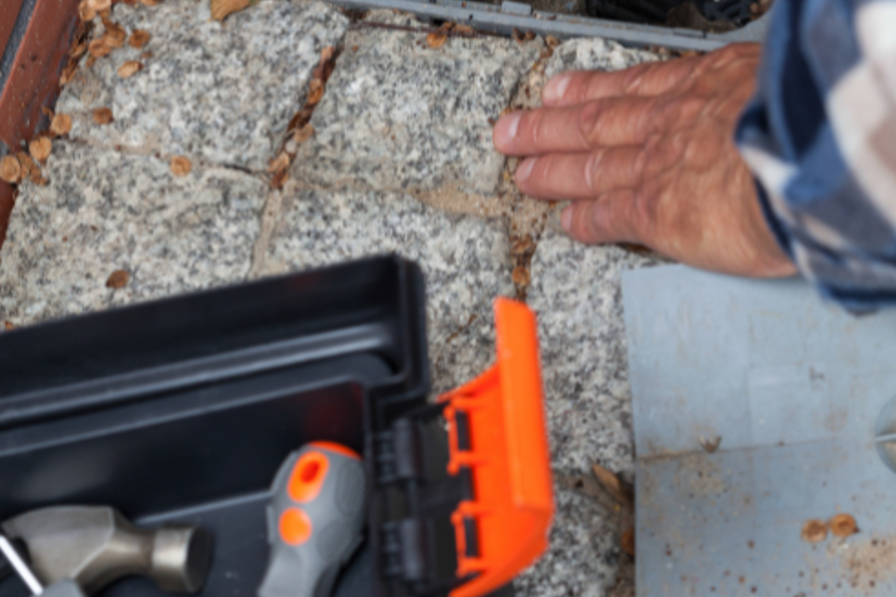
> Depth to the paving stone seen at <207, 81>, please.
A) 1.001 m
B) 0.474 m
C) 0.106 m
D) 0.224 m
A)
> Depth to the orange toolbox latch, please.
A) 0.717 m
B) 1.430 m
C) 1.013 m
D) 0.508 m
A)
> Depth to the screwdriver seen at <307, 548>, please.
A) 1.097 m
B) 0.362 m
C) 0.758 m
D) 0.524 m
C)
